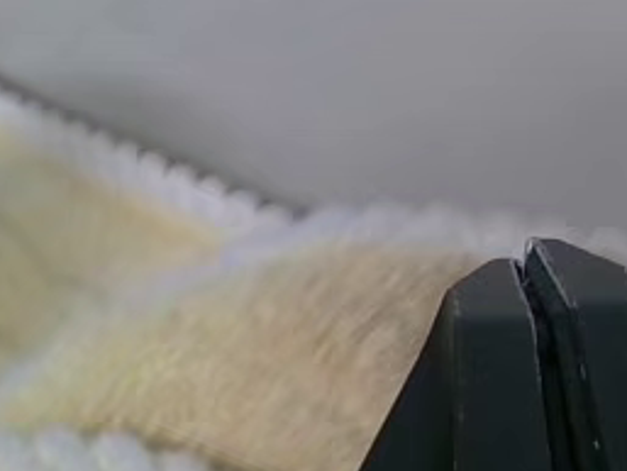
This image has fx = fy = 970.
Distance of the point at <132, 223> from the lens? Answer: Approx. 151 mm
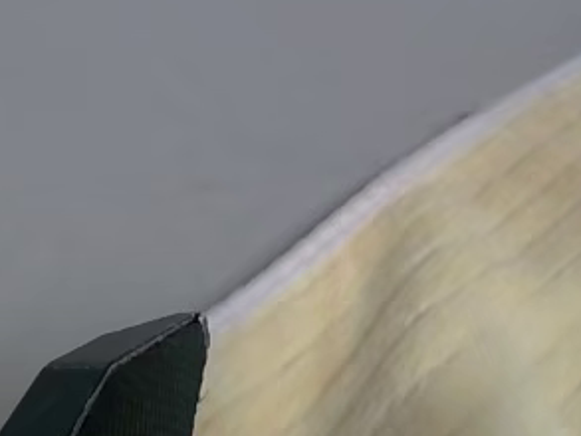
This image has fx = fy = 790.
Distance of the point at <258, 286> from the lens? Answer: Approx. 202 mm
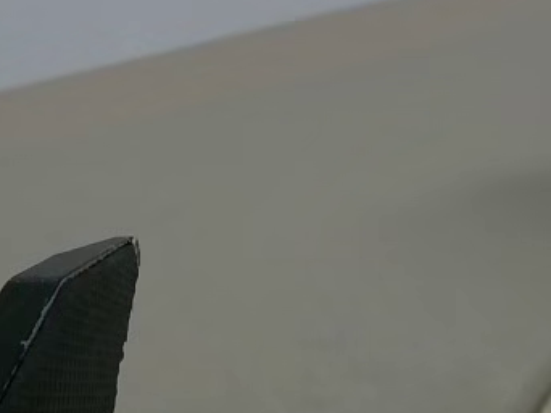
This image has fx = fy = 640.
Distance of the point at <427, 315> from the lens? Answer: Approx. 258 mm
